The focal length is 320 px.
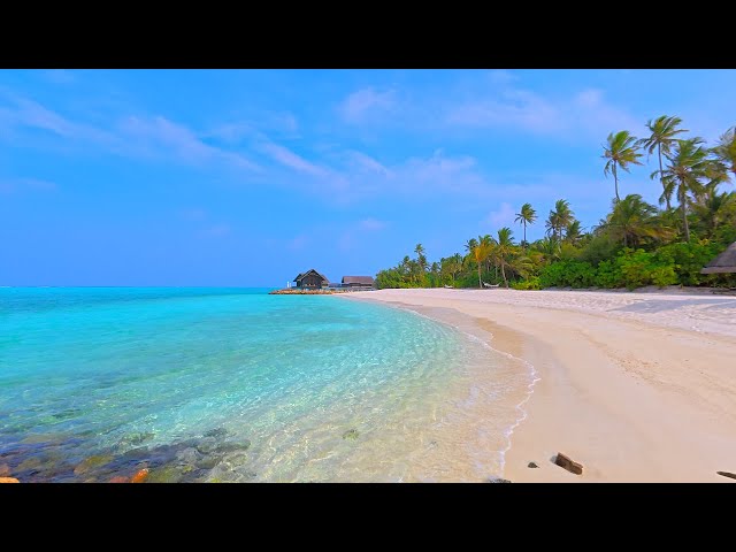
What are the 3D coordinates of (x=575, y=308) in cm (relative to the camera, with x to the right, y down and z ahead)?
(1092, 172, 1678)

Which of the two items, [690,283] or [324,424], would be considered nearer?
[324,424]

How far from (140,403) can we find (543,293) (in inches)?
991

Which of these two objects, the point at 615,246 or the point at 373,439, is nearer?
the point at 373,439

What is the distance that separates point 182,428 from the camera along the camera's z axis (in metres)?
4.90

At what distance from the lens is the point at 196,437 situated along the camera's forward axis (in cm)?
457

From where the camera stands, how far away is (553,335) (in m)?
10.9

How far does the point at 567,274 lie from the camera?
29625 millimetres

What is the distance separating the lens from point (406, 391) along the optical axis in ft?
20.1

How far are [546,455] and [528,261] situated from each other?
44.3 m

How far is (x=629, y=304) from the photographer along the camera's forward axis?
14656 millimetres

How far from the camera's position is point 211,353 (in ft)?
34.3

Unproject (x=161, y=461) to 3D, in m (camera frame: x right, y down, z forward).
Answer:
(-2.54, 2.29, 3.93)

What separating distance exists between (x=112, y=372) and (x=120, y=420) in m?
4.19

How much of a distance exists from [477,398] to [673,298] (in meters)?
14.8

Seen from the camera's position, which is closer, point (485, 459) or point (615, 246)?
point (485, 459)

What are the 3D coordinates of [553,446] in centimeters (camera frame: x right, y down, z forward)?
(216, 199, 372)

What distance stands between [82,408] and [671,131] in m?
42.3

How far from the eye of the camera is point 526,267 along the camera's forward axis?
4275 centimetres

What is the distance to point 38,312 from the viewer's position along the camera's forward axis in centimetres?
2953

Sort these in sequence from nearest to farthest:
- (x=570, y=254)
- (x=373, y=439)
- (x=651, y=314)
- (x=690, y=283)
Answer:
(x=373, y=439), (x=651, y=314), (x=690, y=283), (x=570, y=254)

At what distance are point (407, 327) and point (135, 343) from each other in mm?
11793

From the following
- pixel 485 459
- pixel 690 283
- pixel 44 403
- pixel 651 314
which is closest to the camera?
pixel 485 459
